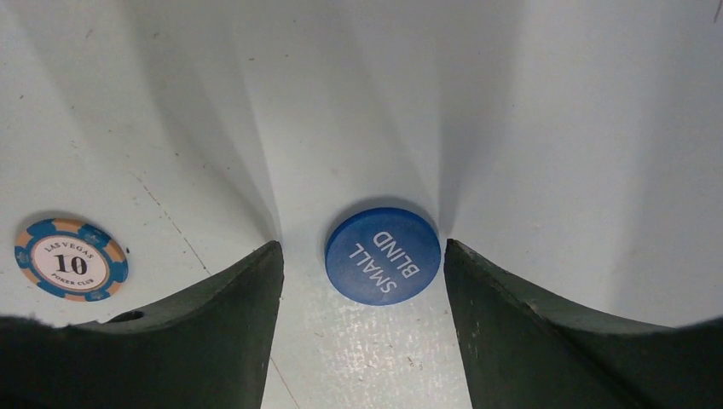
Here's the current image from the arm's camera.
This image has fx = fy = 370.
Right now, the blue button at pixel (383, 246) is 0.8cm from the gripper tips.
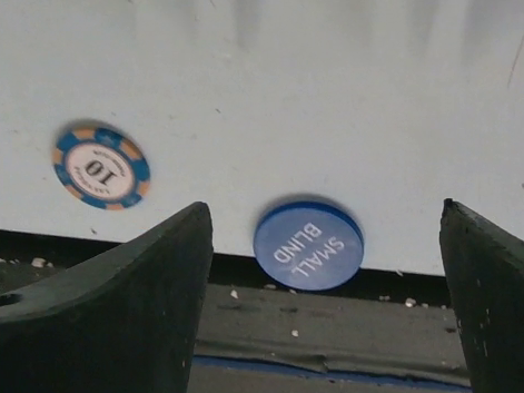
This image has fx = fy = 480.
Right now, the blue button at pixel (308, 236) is 6.0cm from the gripper tips.
